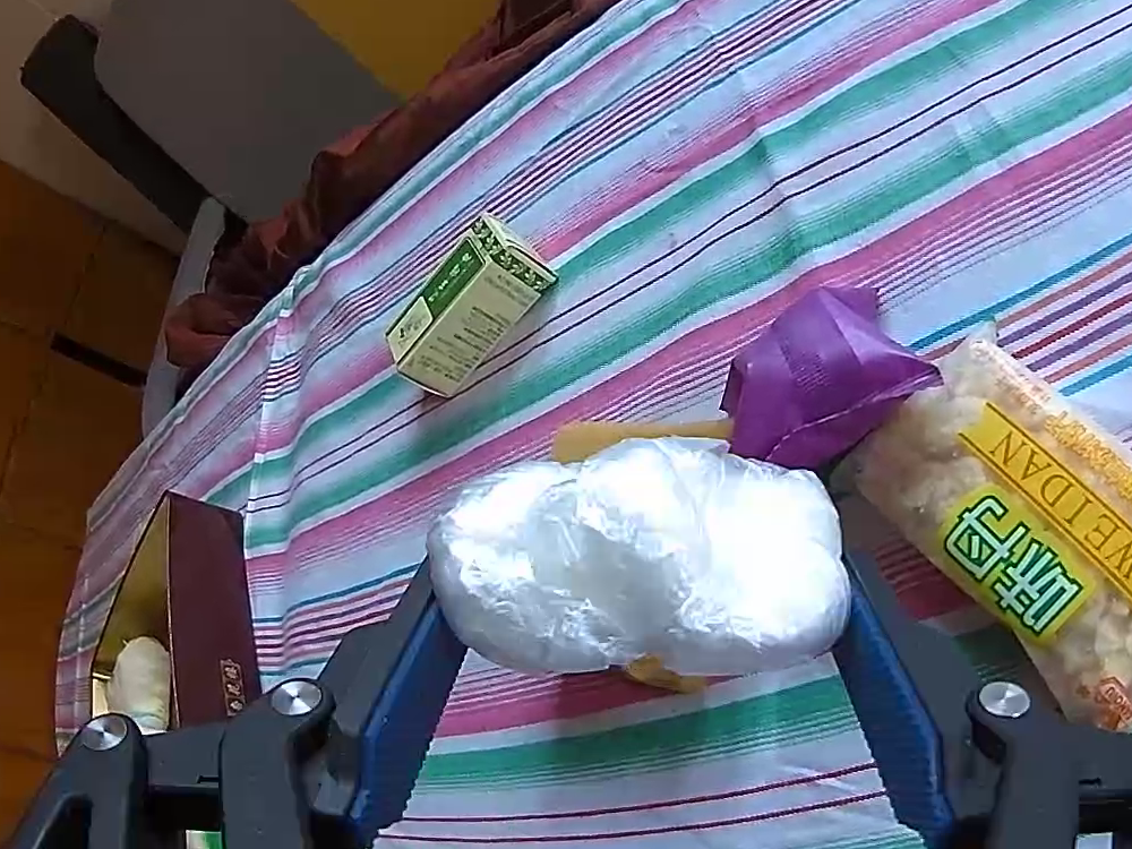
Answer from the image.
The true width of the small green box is 4 cm.
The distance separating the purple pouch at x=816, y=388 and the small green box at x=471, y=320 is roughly 16 cm.
